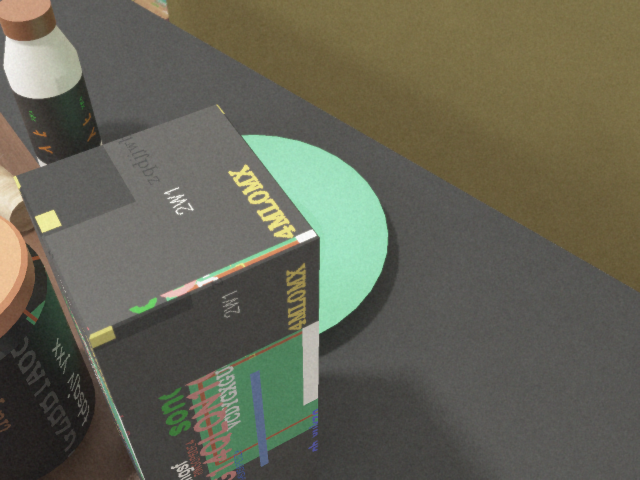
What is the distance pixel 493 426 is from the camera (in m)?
0.408

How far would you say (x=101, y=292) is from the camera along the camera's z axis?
22.7 cm

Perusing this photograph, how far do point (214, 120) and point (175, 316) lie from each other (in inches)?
3.15

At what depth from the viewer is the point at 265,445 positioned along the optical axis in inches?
12.79

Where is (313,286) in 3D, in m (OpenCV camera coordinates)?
(-0.002, 0.016, 0.260)

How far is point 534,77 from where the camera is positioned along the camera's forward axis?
665 millimetres

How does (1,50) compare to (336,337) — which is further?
(1,50)

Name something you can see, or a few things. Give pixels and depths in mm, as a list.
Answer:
- box (189, 298): 229 mm

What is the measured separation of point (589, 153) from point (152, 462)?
1.681 feet

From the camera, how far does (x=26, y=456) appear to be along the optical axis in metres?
0.363

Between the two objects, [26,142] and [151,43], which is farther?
[151,43]

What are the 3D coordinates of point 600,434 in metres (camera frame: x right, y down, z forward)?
(0.147, 0.102, 0.406)

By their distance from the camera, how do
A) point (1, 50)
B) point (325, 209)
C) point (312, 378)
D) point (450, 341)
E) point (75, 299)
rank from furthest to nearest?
point (1, 50) → point (325, 209) → point (450, 341) → point (312, 378) → point (75, 299)

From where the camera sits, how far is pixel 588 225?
0.722m

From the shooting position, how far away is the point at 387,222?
1.642ft

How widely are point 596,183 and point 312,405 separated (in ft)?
1.498

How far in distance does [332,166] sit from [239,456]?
0.783ft

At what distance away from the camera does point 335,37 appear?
806mm
